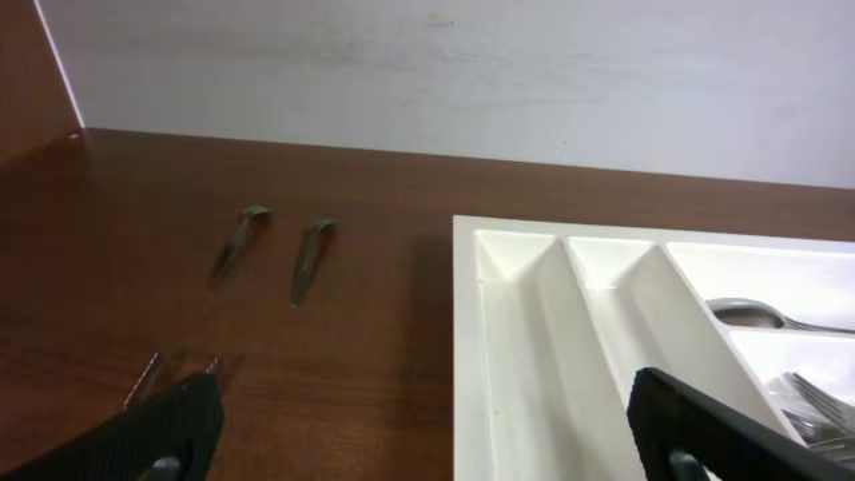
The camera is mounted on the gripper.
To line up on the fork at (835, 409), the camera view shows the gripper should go down.
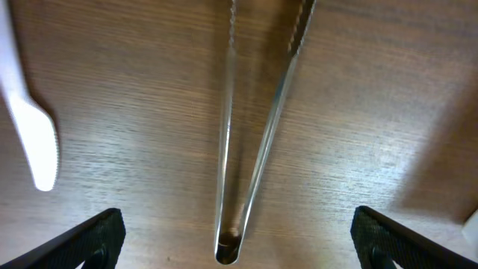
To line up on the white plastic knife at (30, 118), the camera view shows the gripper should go up.
